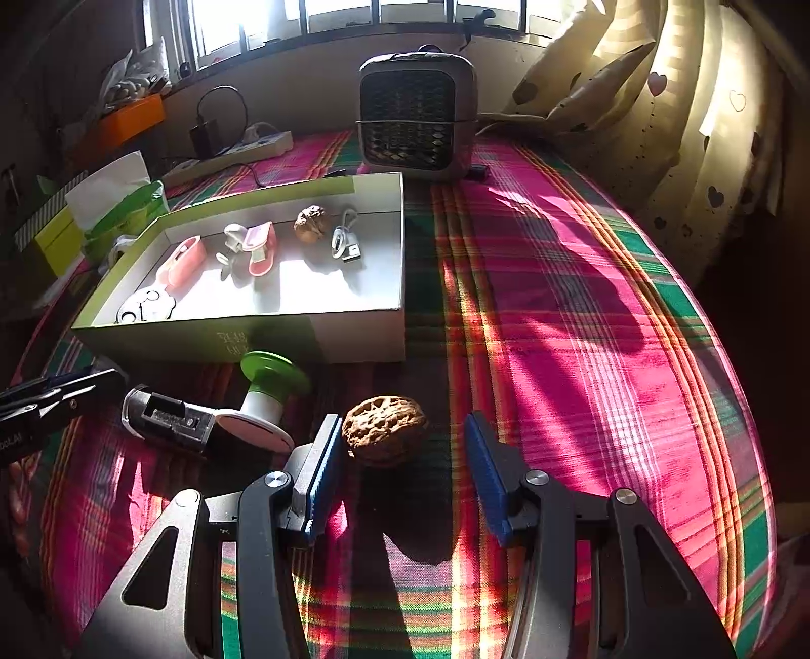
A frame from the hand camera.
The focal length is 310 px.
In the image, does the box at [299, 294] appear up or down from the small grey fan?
down
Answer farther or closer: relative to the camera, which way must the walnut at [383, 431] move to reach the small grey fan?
farther
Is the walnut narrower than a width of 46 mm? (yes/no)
Yes.
